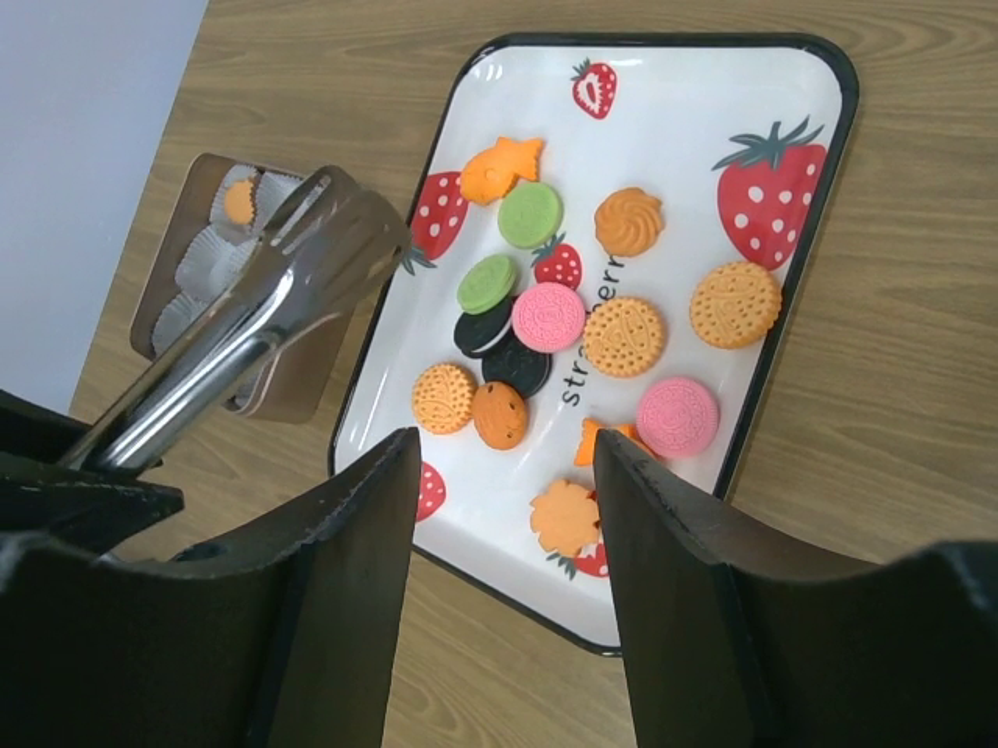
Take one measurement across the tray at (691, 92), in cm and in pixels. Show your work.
Real span ≈ 35.4 cm
Edge pixels: (491, 591), (676, 36)
Span in the image = √((676 - 491)² + (591 - 36)²) = 585 px
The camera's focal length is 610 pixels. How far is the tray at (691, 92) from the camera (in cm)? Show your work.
Depth = focal length · real span / span in the image = 610 · 35.4 / 585 = 36.9 cm
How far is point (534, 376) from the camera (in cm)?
37.3
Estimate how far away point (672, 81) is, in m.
0.369
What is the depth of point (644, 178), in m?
0.369
